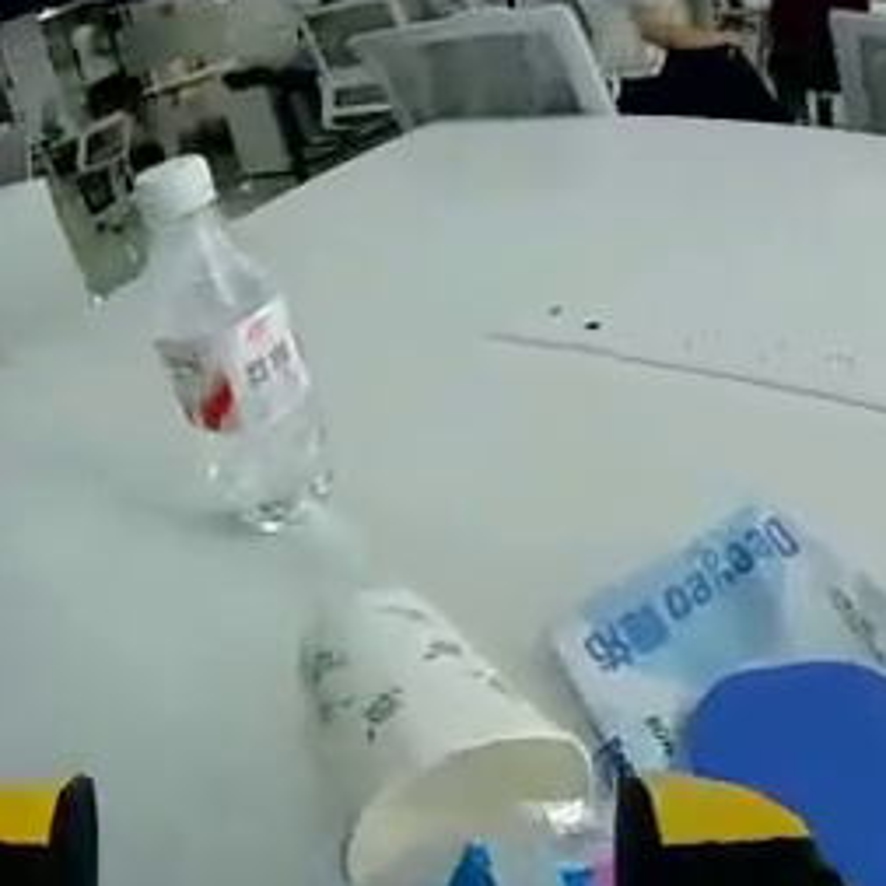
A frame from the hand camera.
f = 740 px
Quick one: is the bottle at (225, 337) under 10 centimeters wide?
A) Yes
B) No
A)
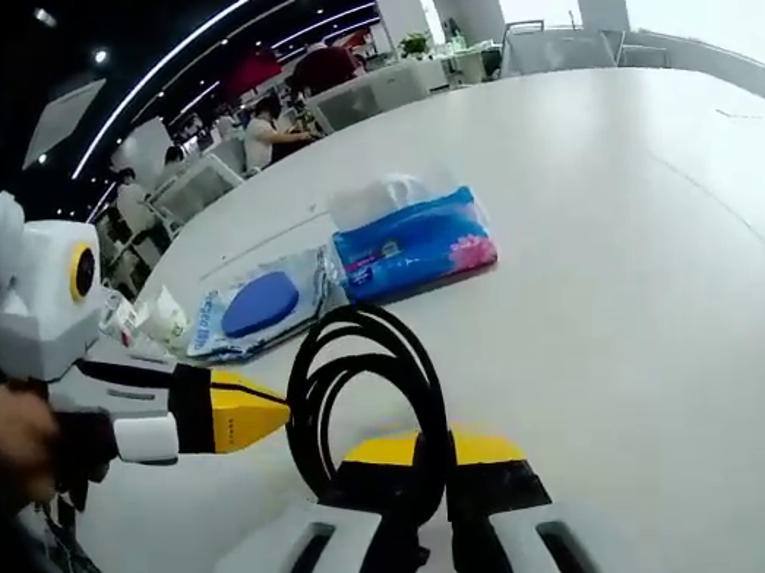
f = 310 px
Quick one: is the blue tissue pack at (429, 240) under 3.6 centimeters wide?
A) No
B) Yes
A)
